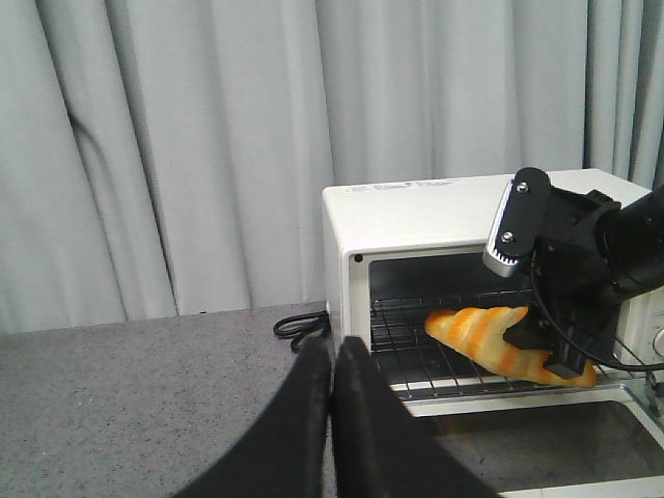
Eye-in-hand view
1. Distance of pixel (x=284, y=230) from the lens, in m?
About 0.739 m
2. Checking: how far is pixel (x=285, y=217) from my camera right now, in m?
About 0.731 m
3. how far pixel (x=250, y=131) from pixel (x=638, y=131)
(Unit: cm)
About 57.2 cm
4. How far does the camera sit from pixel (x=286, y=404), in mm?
About 82 mm
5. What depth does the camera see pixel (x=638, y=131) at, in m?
About 0.769 m
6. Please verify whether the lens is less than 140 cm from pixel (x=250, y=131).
Yes
